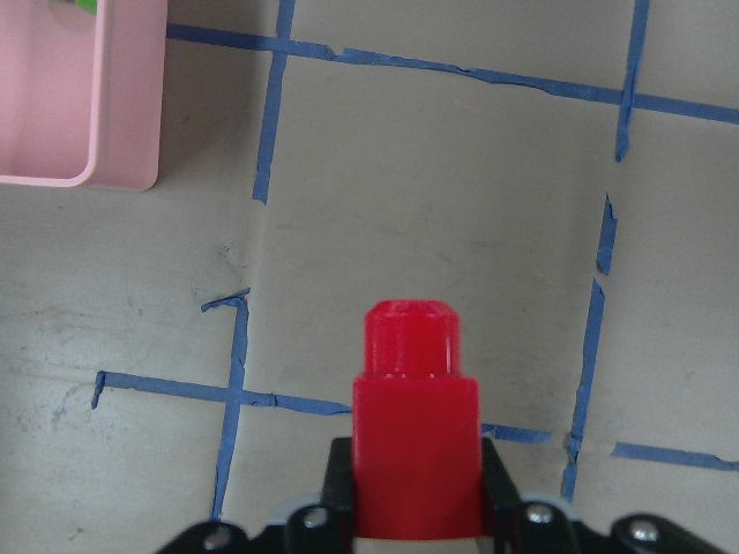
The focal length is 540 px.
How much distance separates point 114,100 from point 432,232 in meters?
0.204

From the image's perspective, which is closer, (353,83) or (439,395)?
(439,395)

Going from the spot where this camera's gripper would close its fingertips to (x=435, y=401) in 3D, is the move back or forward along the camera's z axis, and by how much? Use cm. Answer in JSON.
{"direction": "back", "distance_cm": 2.3}

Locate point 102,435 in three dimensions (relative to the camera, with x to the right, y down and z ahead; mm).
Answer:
(-186, 109, 369)

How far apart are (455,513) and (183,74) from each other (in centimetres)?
33.1

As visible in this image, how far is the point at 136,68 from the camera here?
0.991 ft

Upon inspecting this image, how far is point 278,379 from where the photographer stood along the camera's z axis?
368 millimetres

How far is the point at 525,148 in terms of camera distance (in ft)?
1.190

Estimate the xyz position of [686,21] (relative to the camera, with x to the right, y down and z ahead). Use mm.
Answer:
(212, -173, 360)

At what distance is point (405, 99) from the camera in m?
0.360

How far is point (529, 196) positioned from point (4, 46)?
36.5 cm

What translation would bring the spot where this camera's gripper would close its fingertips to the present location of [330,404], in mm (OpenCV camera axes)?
(-40, 30, 210)

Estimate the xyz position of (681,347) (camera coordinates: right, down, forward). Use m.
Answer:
(0.214, 0.049, 0.370)

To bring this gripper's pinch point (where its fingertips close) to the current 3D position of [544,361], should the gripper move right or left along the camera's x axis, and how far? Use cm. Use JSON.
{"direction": "right", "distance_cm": 10.7}

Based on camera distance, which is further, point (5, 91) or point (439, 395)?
point (5, 91)

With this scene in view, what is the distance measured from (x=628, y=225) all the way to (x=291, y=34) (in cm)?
26.1

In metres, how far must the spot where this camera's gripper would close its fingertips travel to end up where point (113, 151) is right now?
0.224

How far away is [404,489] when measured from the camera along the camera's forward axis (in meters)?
0.133

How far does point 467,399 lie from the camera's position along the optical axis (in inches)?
5.42

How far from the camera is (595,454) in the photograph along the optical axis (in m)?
0.373

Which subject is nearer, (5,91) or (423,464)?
(423,464)

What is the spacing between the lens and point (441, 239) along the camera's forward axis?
36.5cm

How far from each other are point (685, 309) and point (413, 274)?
189 mm

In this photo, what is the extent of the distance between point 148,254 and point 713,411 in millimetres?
404

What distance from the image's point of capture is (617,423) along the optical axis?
0.372 m
